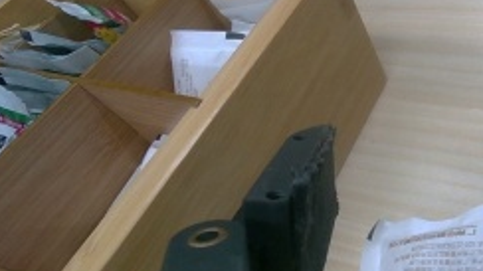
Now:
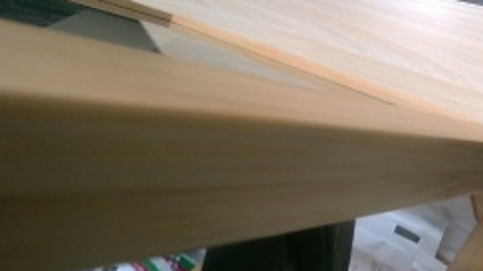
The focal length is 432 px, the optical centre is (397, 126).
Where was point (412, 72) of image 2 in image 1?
out of view
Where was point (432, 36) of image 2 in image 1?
out of view
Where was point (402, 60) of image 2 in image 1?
out of view
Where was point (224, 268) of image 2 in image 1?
on the gripper
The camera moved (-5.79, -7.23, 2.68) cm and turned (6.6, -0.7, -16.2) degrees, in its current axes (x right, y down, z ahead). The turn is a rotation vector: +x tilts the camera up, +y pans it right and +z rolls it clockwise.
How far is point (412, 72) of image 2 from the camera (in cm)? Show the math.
Same point in image 1: out of view, so can't triangulate
Depth ≈ 33.5 cm
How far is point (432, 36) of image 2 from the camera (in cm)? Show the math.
Same point in image 1: out of view, so can't triangulate
Depth ≈ 37.0 cm
